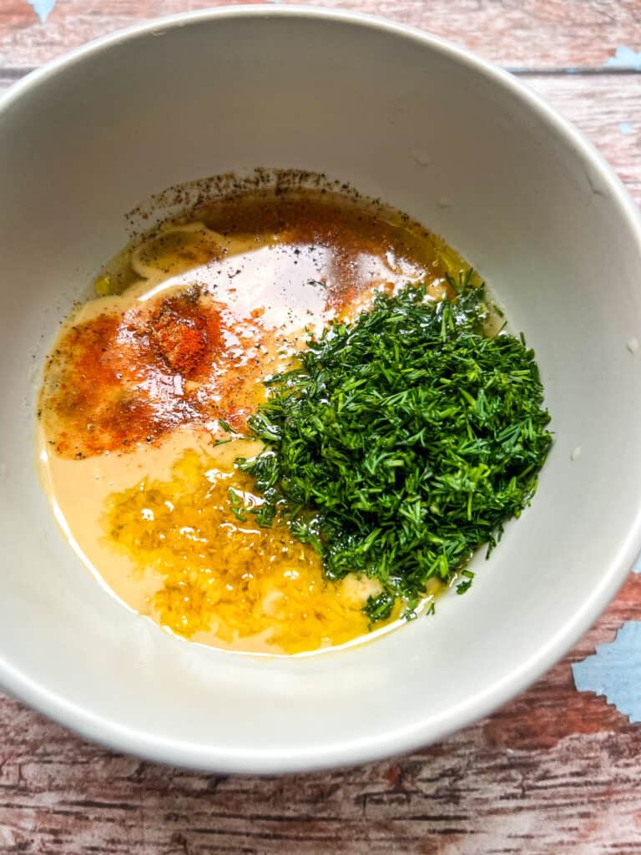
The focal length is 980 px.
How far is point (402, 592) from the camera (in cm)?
21.5
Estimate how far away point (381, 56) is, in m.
0.20
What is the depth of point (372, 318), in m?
0.23
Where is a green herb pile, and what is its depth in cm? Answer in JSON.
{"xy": [401, 441], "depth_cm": 20.9}
